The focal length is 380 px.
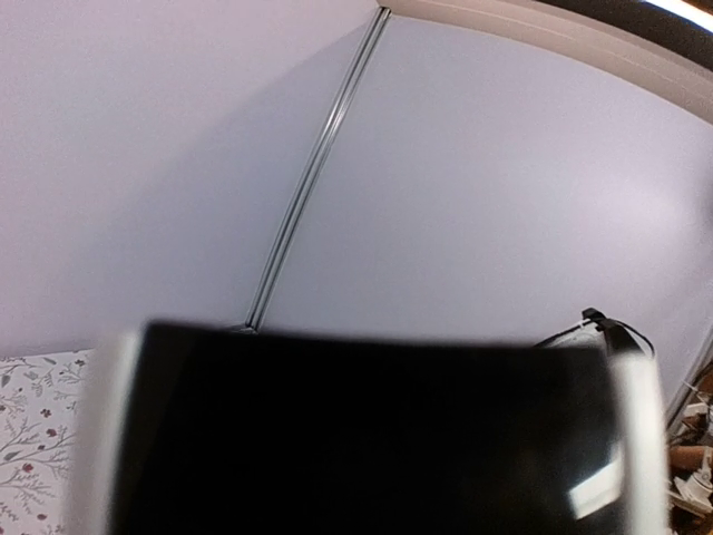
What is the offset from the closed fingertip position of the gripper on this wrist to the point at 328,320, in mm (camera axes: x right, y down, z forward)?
(-65, 92, 848)

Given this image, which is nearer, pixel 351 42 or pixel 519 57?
pixel 519 57

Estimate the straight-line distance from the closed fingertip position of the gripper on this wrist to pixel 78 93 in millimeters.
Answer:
581

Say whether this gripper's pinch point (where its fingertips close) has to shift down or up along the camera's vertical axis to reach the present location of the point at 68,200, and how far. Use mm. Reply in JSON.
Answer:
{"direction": "up", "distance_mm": 148}

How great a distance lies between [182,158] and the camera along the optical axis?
0.626 meters

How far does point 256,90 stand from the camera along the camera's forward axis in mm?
697

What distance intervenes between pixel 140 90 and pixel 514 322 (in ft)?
2.691

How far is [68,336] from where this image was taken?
0.543 meters

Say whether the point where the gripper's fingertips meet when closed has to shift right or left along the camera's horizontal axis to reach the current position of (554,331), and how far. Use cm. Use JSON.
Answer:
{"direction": "right", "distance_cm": 41.7}

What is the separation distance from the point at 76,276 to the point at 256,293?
52.5 cm

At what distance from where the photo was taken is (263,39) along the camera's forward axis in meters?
0.641

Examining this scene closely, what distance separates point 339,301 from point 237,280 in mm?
258

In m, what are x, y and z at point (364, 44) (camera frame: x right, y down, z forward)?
(0.029, -0.572, 0.883)

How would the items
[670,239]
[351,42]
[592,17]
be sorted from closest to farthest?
[670,239], [351,42], [592,17]

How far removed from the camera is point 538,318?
28.52 inches

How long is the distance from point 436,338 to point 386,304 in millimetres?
140

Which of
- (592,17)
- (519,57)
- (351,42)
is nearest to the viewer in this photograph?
(519,57)

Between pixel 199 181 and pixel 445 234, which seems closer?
pixel 199 181

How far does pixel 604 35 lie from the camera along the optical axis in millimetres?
1487

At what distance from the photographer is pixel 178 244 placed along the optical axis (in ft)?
2.307

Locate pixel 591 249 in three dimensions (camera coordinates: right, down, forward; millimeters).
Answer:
(487, -28, 677)

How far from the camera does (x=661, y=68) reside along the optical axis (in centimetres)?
136.8

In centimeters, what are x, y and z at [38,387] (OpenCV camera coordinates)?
(-48.3, 19.0, 42.2)

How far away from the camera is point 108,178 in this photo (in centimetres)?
51.4

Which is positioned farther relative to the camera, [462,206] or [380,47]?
[380,47]

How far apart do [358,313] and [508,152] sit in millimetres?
509

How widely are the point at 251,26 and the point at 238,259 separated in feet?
1.717
